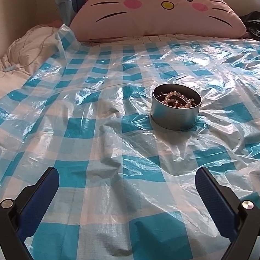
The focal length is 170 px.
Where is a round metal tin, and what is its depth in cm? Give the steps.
Location: (175, 116)
Edge pixels: (151, 102), (198, 112)
Size in pixels = sqrt((198 - 151)^2 + (112 - 102)^2) = 48 px
Physical size ≈ 9.0 cm
Distance from the camera = focal length * physical size / size in pixels = 170 * 9.0 / 48 = 31.9 cm
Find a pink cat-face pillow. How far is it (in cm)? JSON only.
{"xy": [154, 7], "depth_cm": 77.8}
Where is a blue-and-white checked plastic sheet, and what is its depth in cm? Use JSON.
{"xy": [100, 140], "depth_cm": 29.3}
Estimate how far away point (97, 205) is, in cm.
18.1
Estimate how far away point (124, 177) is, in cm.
20.3
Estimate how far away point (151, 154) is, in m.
0.255
